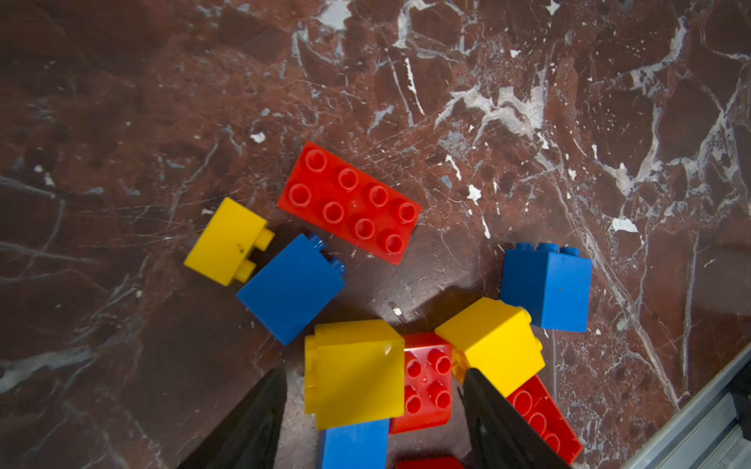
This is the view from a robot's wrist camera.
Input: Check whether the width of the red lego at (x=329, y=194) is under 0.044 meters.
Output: yes
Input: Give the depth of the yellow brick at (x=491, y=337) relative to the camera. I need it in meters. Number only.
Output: 0.130
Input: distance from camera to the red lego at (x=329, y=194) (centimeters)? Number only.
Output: 12.5
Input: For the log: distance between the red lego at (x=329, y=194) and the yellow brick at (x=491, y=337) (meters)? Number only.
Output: 0.103
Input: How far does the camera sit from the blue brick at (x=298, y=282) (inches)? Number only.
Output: 4.9
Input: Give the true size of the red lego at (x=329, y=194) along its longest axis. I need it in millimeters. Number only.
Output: 63
